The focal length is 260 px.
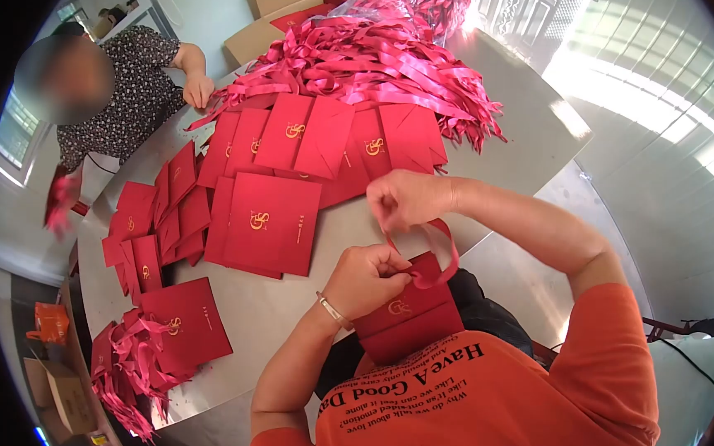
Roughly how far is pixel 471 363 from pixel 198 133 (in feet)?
2.169

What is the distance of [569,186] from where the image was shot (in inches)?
46.79

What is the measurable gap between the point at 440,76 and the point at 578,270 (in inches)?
15.50

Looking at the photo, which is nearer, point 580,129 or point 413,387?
point 413,387

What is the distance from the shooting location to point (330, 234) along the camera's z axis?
390 millimetres

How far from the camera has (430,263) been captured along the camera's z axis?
31.1 cm

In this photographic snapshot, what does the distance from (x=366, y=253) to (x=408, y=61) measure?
0.355 m

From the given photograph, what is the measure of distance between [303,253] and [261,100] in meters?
0.314

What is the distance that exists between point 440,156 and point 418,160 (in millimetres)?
45

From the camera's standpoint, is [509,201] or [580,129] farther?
[580,129]

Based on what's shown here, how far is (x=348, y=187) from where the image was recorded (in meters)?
0.388

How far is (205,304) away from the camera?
0.359 metres

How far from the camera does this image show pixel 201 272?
39.1 centimetres

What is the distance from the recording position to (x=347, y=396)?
0.231 meters

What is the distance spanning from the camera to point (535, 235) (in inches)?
8.97

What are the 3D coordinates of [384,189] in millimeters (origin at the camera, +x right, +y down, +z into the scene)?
(34, -42, 310)

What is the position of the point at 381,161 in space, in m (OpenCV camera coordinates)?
(0.038, -0.098, 0.400)

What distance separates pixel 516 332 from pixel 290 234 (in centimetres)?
42.0

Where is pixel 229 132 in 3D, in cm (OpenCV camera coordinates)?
(-22.5, -15.9, 38.7)

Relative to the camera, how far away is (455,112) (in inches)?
16.31
